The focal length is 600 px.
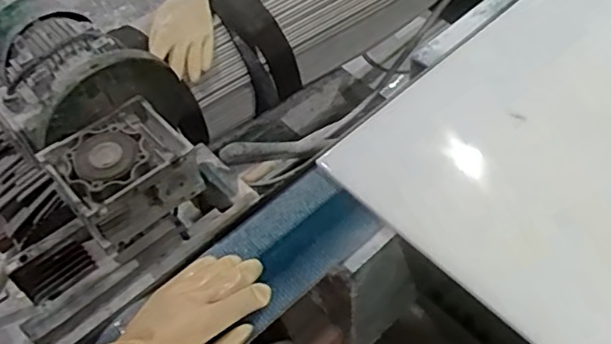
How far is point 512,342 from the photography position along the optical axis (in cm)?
102.4

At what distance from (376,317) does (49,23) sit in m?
0.61

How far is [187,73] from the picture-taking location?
3.164 feet

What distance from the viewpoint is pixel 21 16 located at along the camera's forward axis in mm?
800

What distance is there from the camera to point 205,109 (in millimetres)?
993

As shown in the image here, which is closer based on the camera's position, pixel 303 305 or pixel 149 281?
pixel 149 281

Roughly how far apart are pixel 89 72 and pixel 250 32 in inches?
13.99

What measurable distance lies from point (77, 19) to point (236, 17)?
0.27m

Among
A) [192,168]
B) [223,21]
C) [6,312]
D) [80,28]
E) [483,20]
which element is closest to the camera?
[192,168]

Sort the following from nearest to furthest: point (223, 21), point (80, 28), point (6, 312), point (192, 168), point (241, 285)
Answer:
point (241, 285) → point (192, 168) → point (80, 28) → point (223, 21) → point (6, 312)

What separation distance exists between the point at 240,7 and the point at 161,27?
0.447ft

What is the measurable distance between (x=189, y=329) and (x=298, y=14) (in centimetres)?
61.7

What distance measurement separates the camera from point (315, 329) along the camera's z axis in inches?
36.60

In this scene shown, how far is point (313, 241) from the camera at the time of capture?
2.315ft

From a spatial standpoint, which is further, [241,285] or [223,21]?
[223,21]

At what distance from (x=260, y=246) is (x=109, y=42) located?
34.2cm

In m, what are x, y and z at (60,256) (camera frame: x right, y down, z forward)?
(-0.314, 0.108, 0.778)

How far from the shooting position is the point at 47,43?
2.641 ft

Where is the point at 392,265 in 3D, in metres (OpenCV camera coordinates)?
(0.115, 0.123, 0.791)

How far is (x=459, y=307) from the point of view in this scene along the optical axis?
1.10 meters

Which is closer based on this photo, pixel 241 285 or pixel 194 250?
pixel 241 285

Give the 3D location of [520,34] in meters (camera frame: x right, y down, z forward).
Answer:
(0.316, -0.202, 0.869)

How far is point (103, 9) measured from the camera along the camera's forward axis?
207.7 cm
